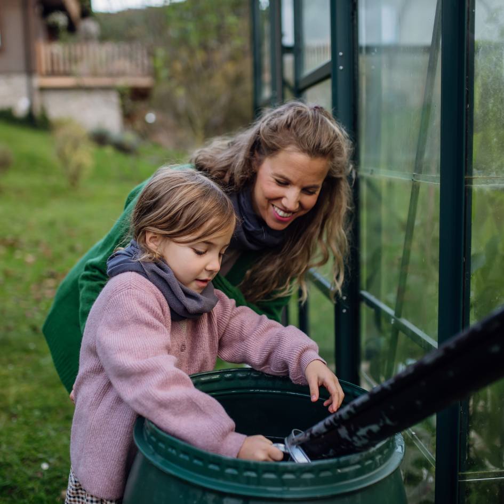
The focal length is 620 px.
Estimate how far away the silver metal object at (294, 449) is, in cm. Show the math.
Opposite edges: (288, 435), (310, 462)
Real size ≈ 7.8 cm
Size in the image = √((310 − 288)² + (462 − 435)²) = 35 px
Distance = focal length × real size ÷ size in the image = 620 × 7.8 ÷ 35 = 138.2 cm
